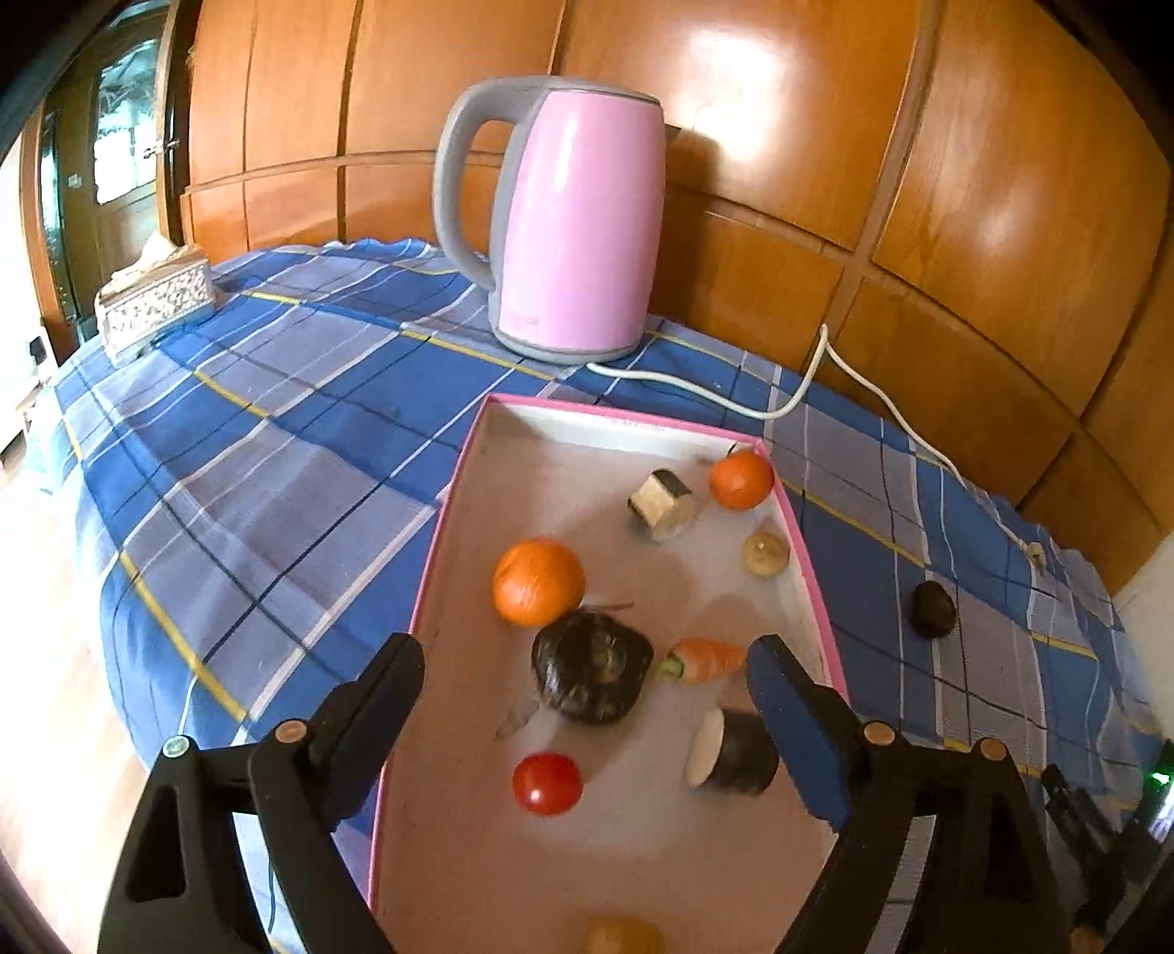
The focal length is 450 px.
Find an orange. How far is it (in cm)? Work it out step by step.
Pixel: (540, 581)
Endpoints: (494, 603), (579, 560)
Size in pixels = √((579 − 494)² + (603 − 560)²) = 95 px
True size ≈ 3.9 cm
Distance from the camera = focal length × true size / size in pixels = 450 × 3.9 / 95 = 18.5 cm
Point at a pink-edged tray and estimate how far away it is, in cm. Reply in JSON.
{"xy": [470, 872], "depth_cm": 12.3}
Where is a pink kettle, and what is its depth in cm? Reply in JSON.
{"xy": [564, 276], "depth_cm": 31.4}
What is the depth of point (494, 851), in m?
0.131
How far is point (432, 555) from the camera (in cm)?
18.5
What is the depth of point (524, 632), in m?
0.199
